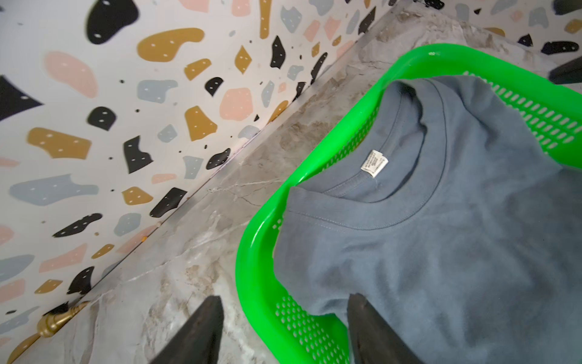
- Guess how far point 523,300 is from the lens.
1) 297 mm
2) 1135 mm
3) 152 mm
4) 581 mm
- 3
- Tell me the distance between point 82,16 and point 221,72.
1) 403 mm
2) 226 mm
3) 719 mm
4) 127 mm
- 4
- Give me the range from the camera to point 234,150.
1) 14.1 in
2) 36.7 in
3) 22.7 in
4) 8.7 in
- 1
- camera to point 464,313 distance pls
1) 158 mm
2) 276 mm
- 1
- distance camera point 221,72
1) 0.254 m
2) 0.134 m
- 1
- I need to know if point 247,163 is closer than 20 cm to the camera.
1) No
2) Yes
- 1
